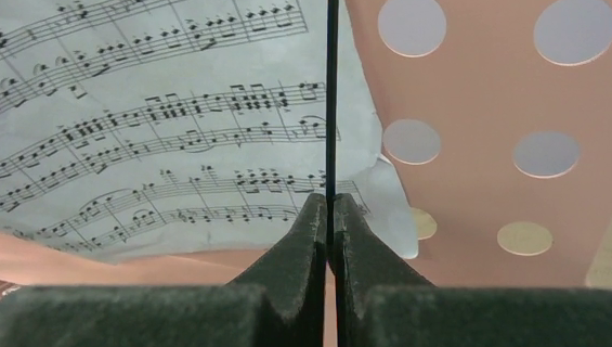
| farthest of pixel x=5, y=39 and pixel x=239, y=41 | pixel x=5, y=39 |
| nearer the camera, pixel x=77, y=27 or pixel x=232, y=326 | pixel x=232, y=326 |
| pixel x=186, y=97 camera depth (centimetres) | 16.8 |
| pixel x=243, y=159 distance to camera (centimetres) | 18.1 |
| pixel x=41, y=77 depth estimate (centimetres) | 18.8 |
